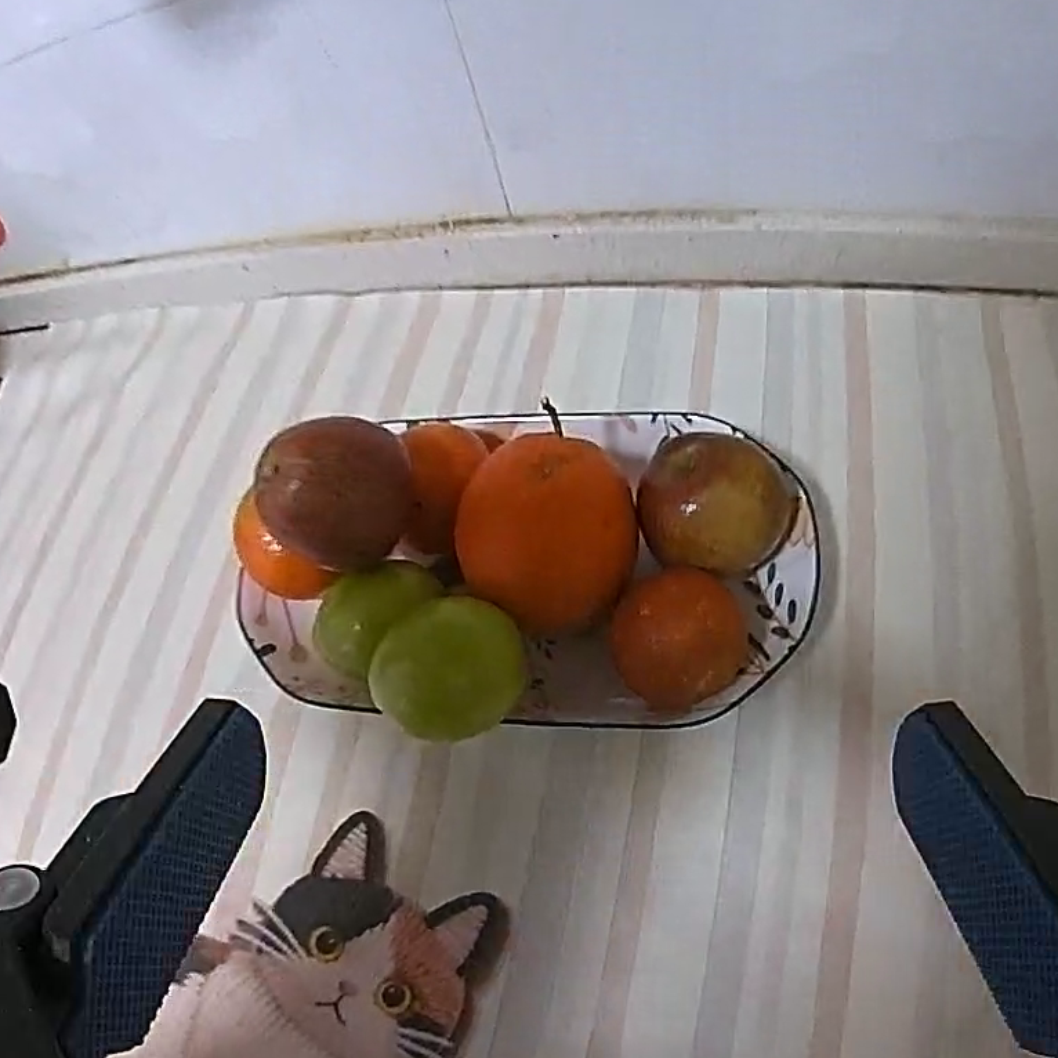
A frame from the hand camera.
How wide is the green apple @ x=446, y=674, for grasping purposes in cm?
Something like 5.3 cm.
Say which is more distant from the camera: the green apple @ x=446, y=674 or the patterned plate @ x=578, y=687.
It's the patterned plate.
